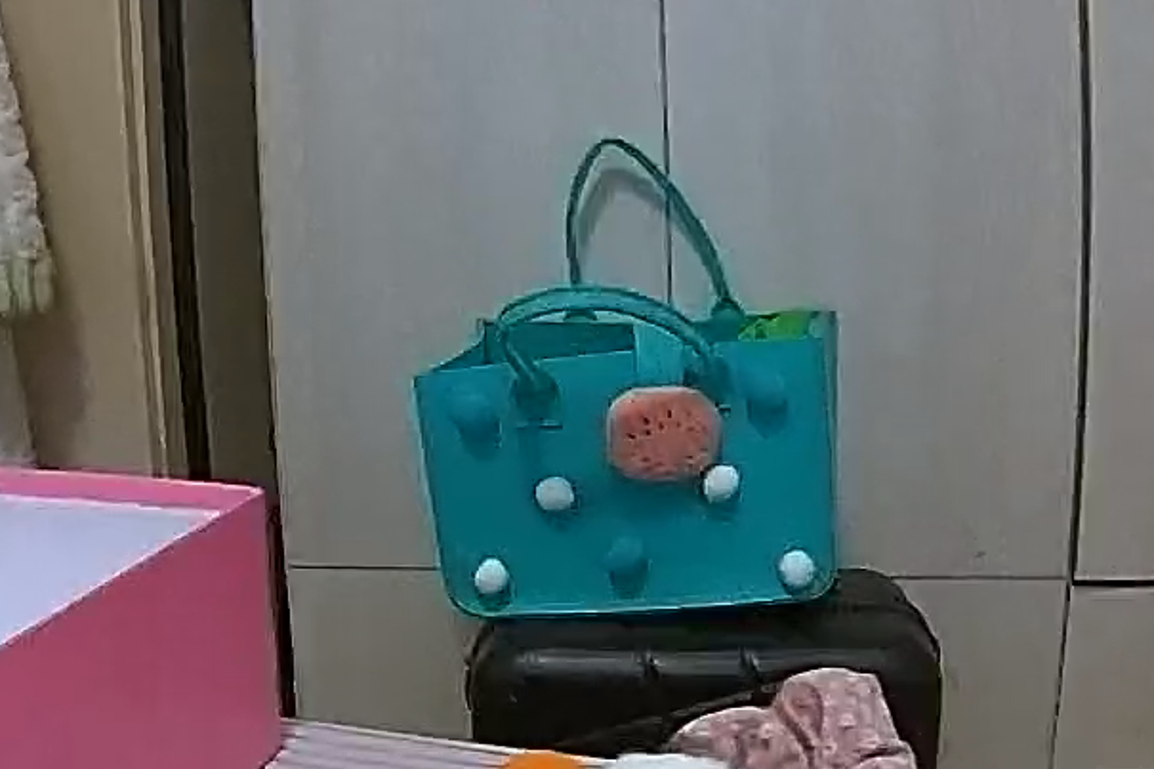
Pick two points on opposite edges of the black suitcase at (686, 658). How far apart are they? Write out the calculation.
True size: about 34.9 cm
Edges: (473, 639), (942, 681)
Apparent size = sqrt((942 - 473)^2 + (681 - 639)^2) = 471 px
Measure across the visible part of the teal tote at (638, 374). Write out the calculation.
True size: about 30.0 cm
Edges: (417, 384), (834, 367)
Apparent size = sqrt((834 - 417)^2 + (384 - 367)^2) = 417 px
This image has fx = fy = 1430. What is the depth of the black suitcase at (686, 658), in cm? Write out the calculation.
Distance = focal length * true size / apparent size = 1430 * 34.9 / 471 = 106.0 cm
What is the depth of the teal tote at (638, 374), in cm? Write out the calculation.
Distance = focal length * true size / apparent size = 1430 * 30.0 / 417 = 102.9 cm
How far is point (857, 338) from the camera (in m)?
1.148
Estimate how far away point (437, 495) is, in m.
1.051
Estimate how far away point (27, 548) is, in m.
0.584
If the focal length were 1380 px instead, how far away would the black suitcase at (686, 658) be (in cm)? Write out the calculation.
Distance = focal length * true size / apparent size = 1380 * 34.9 / 471 = 102.3 cm
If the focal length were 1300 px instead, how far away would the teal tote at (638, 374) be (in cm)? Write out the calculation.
Distance = focal length * true size / apparent size = 1300 * 30.0 / 417 = 93.5 cm
